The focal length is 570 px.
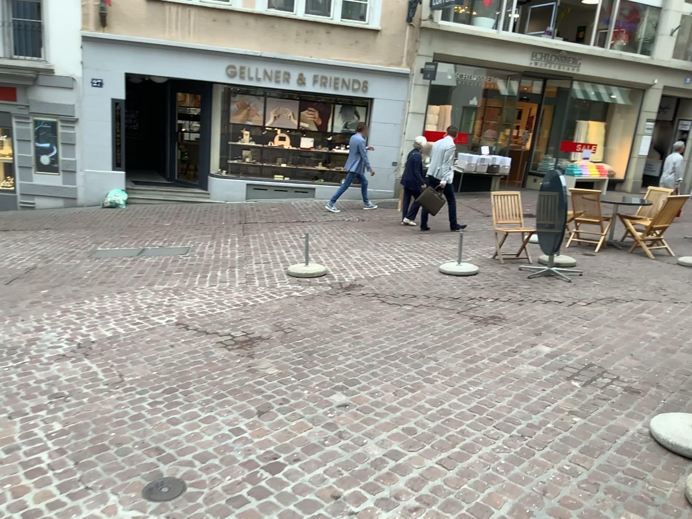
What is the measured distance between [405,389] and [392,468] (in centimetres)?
90

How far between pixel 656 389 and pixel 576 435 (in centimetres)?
100

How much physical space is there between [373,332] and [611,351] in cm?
180

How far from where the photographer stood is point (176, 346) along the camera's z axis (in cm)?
434

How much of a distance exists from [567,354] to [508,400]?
1.05m

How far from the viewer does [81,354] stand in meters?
4.16

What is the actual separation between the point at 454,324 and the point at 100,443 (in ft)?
9.77

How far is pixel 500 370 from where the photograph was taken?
154 inches

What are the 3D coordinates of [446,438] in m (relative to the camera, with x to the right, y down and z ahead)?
(0.55, 0.93, 2.98)

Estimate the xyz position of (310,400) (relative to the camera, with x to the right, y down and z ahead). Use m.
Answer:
(-0.18, 0.83, 3.41)

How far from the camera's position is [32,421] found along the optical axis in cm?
309

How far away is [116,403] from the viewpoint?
11.0 ft

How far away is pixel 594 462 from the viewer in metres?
2.78

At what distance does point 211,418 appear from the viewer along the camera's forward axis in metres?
3.17

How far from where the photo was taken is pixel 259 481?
2.58 metres

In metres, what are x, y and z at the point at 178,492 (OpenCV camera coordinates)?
(-0.70, 1.01, 2.50)

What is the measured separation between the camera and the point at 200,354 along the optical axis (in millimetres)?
4168
